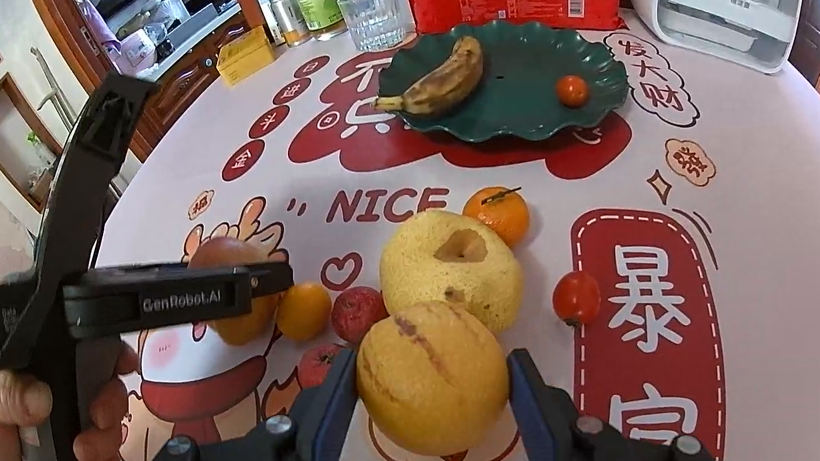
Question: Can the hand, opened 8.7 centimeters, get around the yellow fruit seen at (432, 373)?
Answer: Yes.

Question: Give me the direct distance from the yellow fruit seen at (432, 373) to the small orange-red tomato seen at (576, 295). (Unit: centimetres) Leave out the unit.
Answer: 10

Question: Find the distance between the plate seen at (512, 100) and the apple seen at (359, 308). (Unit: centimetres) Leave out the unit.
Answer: 23

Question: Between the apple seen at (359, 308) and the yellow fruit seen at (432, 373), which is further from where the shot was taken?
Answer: apple

